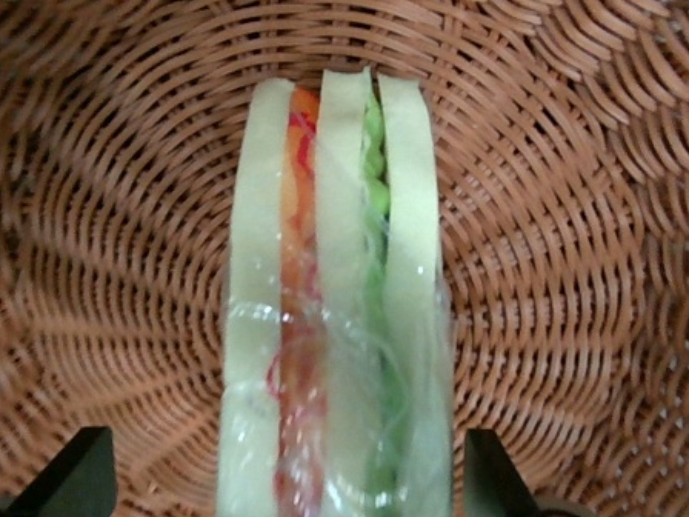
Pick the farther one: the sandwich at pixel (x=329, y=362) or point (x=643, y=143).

point (x=643, y=143)

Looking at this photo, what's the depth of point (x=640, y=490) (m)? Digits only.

0.194

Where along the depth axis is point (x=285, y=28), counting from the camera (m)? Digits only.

0.172

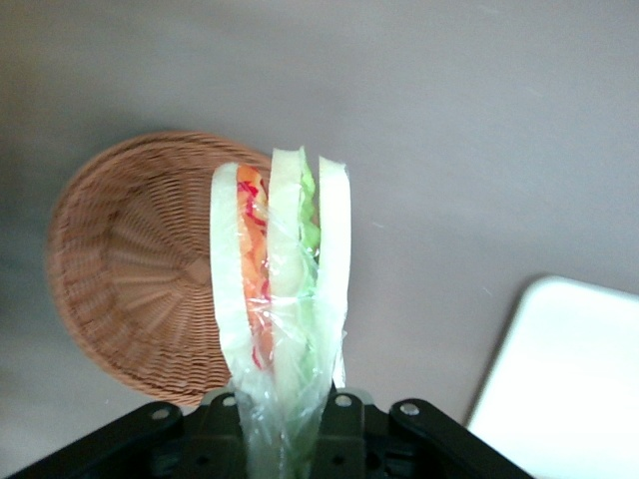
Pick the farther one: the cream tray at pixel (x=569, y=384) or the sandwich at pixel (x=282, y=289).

cream tray

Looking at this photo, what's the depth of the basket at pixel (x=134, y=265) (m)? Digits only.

0.427

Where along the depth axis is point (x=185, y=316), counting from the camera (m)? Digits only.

0.441

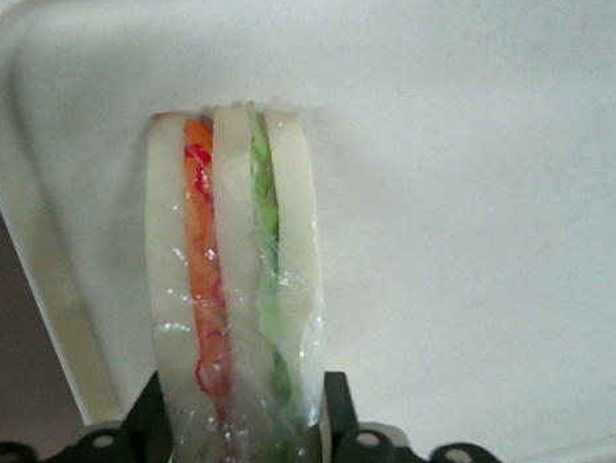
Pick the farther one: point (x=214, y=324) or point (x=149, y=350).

point (x=149, y=350)

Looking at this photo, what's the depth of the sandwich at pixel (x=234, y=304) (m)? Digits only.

0.130

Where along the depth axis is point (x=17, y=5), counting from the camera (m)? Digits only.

0.137

